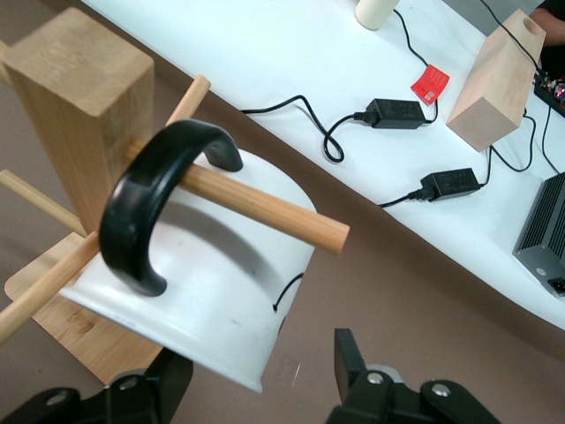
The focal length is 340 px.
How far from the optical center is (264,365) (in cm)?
14.4

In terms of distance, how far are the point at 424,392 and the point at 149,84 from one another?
126mm

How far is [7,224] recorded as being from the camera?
13.90 inches

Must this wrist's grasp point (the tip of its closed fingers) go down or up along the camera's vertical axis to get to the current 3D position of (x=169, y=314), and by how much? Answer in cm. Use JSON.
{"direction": "up", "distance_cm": 2.8}

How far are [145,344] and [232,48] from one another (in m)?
0.47

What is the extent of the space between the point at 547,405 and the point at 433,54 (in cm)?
70.5

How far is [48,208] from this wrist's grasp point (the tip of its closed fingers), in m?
0.16

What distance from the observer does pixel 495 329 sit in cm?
54.3

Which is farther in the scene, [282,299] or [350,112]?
[350,112]

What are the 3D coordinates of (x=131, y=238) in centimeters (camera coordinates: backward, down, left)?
(-9.7, 0.7, 4.4)

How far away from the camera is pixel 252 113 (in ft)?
1.75

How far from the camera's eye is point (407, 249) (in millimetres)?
534

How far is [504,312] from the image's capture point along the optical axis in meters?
0.56

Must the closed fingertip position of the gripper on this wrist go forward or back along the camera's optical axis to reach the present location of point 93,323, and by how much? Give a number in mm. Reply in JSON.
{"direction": "forward", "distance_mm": 182}

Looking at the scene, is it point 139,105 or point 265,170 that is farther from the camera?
point 265,170

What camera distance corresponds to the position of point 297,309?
0.44 m

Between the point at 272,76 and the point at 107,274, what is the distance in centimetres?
52.1

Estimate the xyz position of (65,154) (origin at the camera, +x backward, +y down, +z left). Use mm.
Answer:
(-119, -22, 77)

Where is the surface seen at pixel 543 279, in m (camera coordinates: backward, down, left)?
(-0.629, 0.119, -0.479)

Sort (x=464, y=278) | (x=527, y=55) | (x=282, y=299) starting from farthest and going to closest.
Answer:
(x=527, y=55), (x=464, y=278), (x=282, y=299)

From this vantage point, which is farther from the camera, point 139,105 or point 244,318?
point 244,318

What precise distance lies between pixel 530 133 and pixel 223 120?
0.74 metres

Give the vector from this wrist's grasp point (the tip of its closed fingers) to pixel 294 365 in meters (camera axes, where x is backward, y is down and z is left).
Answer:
(-0.244, 0.117, -0.021)

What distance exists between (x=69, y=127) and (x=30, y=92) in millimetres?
12

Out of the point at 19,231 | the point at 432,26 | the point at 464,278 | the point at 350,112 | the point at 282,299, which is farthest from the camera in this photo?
the point at 432,26

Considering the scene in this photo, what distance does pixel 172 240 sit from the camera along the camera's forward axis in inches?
5.03

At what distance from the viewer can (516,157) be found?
74.8cm
